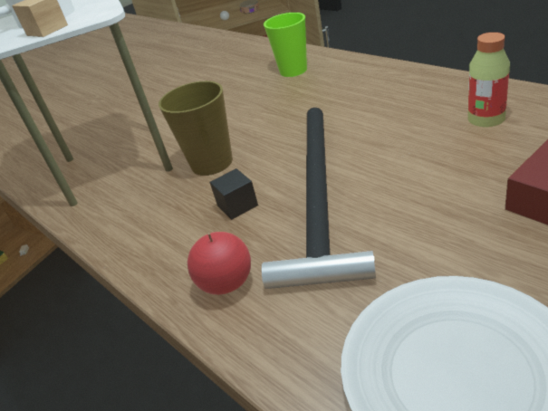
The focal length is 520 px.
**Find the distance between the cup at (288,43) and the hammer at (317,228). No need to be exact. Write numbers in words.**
four hundred forty-one millimetres

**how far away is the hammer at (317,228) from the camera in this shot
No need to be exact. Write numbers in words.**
five hundred fifty-one millimetres

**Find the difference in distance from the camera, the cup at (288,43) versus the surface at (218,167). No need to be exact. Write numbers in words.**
one hundred sixty millimetres

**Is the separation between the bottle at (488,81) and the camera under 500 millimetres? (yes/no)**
no

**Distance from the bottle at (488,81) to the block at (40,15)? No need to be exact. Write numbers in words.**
five hundred thirty-five millimetres

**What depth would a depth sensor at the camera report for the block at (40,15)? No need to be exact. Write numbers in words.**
five hundred eighty-eight millimetres

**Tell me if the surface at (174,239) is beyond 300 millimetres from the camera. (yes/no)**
yes

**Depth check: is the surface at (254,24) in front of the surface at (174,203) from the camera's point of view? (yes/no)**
no

